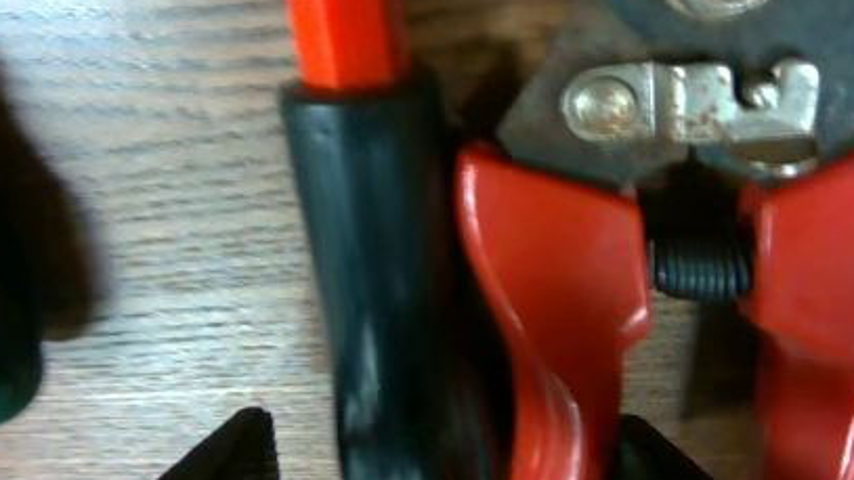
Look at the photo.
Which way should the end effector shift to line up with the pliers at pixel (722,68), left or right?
Going by the photo, right.

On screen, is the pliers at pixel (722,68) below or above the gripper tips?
In the photo, the pliers at pixel (722,68) is above the gripper tips.

